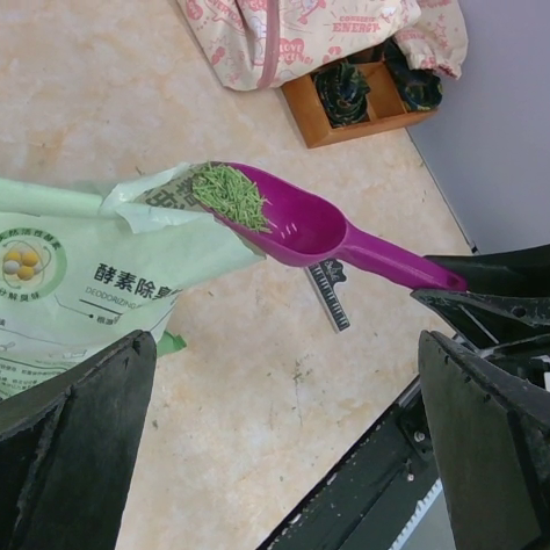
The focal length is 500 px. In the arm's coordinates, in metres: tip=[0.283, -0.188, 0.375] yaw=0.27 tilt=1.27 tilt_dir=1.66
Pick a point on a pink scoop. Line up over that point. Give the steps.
Pink scoop: pixel (312, 234)
Where the gripper would land: (76, 422)
Gap right in the picture: about 0.124 m
Gap up in the picture: about 0.133 m
Picture right, in the arm's axes = (cos(yaw), sin(yaw)) = (cos(0.27), sin(0.27)) = (0.964, 0.267)
Picture up, in the arm's axes = (-sin(yaw), cos(yaw)) = (-0.267, 0.964)
Move = gap right * picture right + gap up * picture up = 0.124 * (0.964, 0.267) + 0.133 * (-0.267, 0.964) = (0.084, 0.161) m
New position = tip + move = (0.283, -0.188) + (0.084, 0.161) = (0.367, -0.027) m
Distance to move = sqrt(0.084^2 + 0.161^2) = 0.182 m
Lined up already (within 0.02 m)? 0.182 >= 0.02, so no
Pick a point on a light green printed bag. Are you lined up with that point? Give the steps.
Light green printed bag: pixel (22, 272)
Where the gripper would land: (76, 422)
Gap right in the picture: about -0.068 m
Gap up in the picture: about 0.074 m
Picture right, in the arm's axes = (cos(yaw), sin(yaw)) = (cos(0.27), sin(0.27)) = (0.964, 0.267)
Picture up, in the arm's axes = (-sin(yaw), cos(yaw)) = (-0.267, 0.964)
Move = gap right * picture right + gap up * picture up = -0.068 * (0.964, 0.267) + 0.074 * (-0.267, 0.964) = (-0.085, 0.053) m
New position = tip + move = (0.283, -0.188) + (-0.085, 0.053) = (0.198, -0.135) m
Distance to move = sqrt((-0.085)^2 + 0.053^2) = 0.100 m
Lined up (within 0.02 m)? 0.100 >= 0.02, so no
